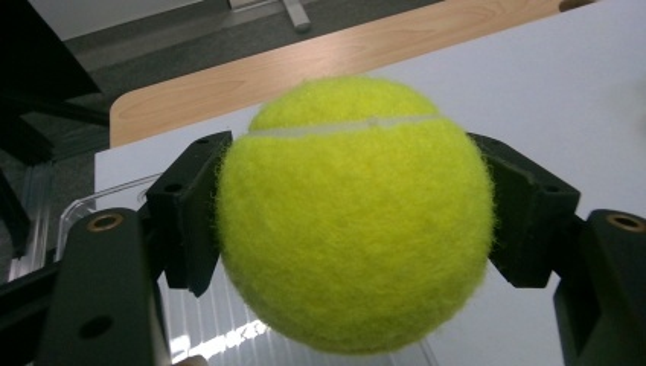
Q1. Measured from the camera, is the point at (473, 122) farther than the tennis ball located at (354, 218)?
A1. yes

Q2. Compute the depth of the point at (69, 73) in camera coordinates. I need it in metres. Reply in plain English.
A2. I'd say 1.034 m.

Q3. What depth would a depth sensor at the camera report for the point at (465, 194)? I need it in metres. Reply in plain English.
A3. It's roughly 0.074 m from the lens.

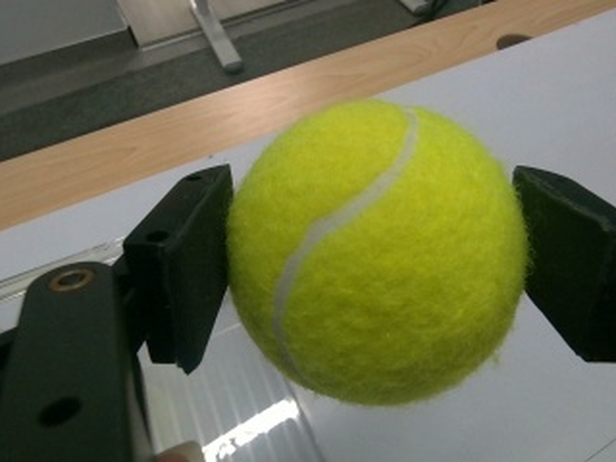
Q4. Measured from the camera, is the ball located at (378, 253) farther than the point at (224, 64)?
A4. no

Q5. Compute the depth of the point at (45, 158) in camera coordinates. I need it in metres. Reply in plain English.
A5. I'd say 0.383 m.

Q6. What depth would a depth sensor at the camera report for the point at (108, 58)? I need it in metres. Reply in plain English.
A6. It's roughly 1.543 m from the lens.

